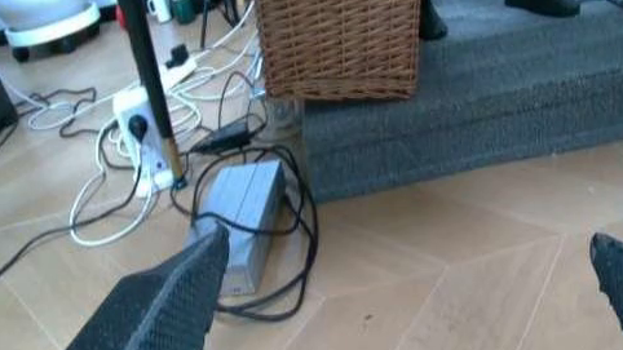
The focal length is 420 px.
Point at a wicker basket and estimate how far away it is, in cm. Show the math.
Location: (336, 12)
Opposite edges: (255, 12), (420, 12)
Size in pixels = 420 − 255 = 165 px
True size ≈ 29.5 cm
Distance from the camera = focal length × true size ÷ size in pixels = 420 × 29.5 ÷ 165 = 75.1 cm
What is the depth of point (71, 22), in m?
1.900
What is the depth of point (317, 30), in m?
0.751
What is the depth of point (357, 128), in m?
0.785
